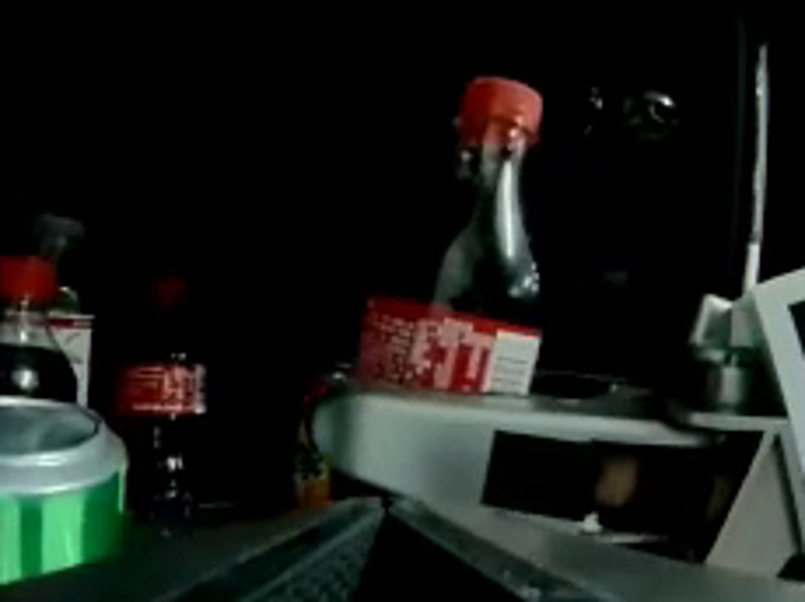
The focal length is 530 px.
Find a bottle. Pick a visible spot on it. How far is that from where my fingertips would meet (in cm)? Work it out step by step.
Where the fingertips would meet: pixel (402, 492), depth ≈ 11.0 cm
Bottle: pixel (162, 376), depth ≈ 30.7 cm
Ahead = object depth − fingertip depth = 30.7 − 11.0 = 19.7 cm
Right of the fingertips ≈ -13.2 cm
Down from the fingertips ≈ 2.4 cm
Straight-line distance = √(ahead² + right² + down²) = √(19.7² + (-13.2)² + 2.4²) = 23.8 cm
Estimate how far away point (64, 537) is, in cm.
12.1
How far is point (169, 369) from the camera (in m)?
0.31
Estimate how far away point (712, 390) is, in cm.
11.7
